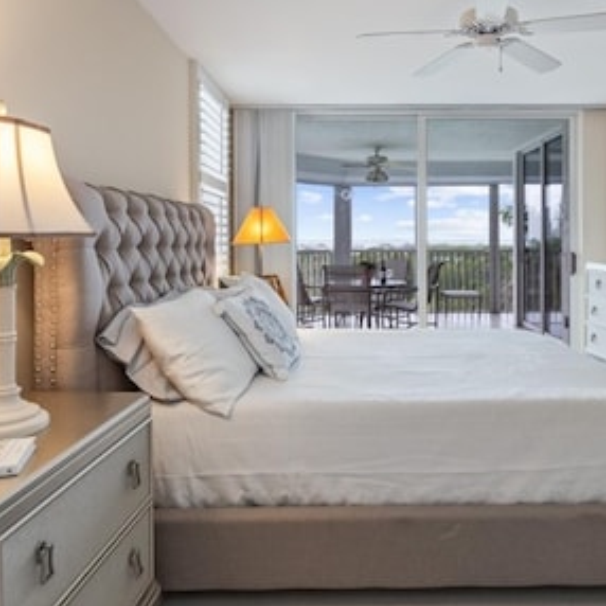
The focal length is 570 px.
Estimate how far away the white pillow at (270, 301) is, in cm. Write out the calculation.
Opposite edges: (241, 277), (296, 333)
True size ≈ 39.4 cm
Size in the image = √((296 - 241)² + (333 - 277)²) = 78 px
Distance from the camera = focal length × true size / size in the image = 570 × 39.4 / 78 = 287.9 cm
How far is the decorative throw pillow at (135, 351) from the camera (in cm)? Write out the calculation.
Opposite edges: (120, 309), (168, 403)
True size ≈ 36.9 cm
Size in the image = √((168 - 120)² + (403 - 309)²) = 106 px
Distance from the camera = focal length × true size / size in the image = 570 × 36.9 / 106 = 198.4 cm
